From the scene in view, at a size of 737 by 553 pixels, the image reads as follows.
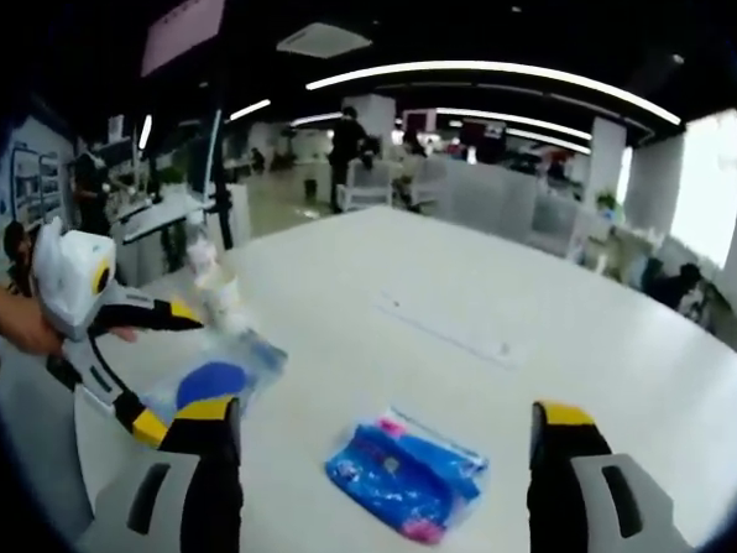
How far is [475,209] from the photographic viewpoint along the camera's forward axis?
107.6 centimetres

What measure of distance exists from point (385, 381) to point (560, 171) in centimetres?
554.7

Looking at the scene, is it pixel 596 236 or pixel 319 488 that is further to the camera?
pixel 596 236

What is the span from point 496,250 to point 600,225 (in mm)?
4785

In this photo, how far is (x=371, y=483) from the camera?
0.597 feet

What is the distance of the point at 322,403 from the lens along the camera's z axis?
272 mm

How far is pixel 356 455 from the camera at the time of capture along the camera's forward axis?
0.205m

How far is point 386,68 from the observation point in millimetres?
3313

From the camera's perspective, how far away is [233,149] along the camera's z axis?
433.7 cm

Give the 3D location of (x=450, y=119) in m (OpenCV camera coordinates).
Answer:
(1.675, -3.328, 4.607)

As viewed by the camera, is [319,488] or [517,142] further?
[517,142]

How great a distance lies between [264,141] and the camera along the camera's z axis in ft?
14.948

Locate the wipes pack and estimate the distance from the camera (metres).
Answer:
[209, 382], 0.267 metres

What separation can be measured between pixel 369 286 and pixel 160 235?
164.4 cm

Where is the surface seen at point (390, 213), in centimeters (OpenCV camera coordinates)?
(8.5, -25.1, 102.0)

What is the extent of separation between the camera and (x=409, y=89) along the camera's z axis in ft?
14.583

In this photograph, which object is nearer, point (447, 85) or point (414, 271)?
point (414, 271)

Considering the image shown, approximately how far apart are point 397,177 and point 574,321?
254.2 cm
